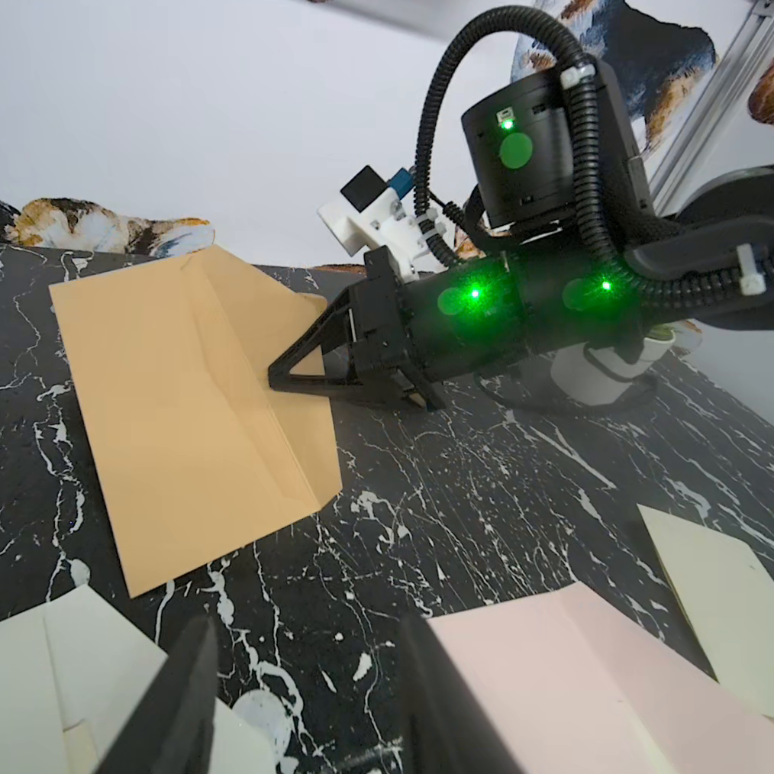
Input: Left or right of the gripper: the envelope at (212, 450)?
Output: Left, as far as I can tell.
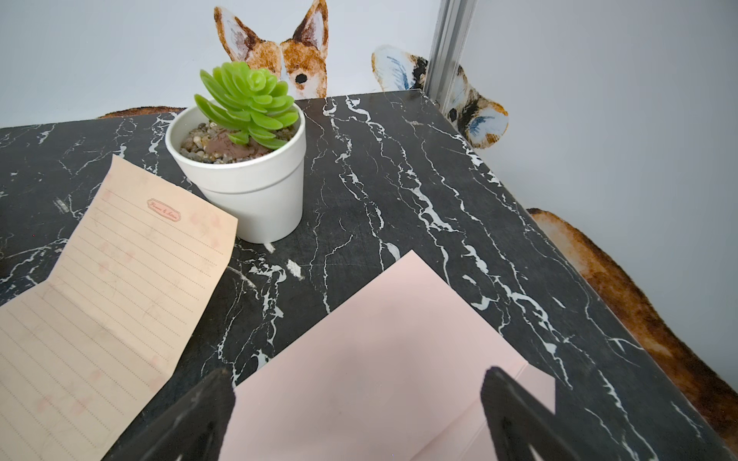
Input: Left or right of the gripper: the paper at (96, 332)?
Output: Left, as far as I can tell.
